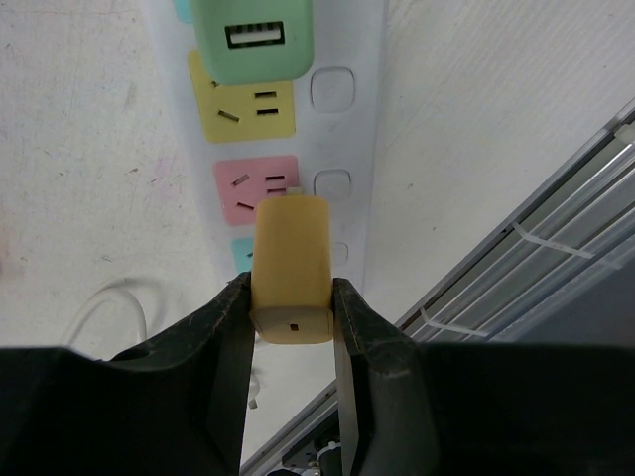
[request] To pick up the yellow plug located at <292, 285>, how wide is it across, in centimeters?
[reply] 2.5 centimeters.
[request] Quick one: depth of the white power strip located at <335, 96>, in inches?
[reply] 5.6 inches.
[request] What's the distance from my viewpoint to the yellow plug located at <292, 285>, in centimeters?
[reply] 12.5 centimeters.
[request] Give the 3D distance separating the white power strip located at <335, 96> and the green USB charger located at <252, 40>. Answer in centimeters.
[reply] 6.0 centimeters.
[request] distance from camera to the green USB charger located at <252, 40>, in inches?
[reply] 3.4 inches.
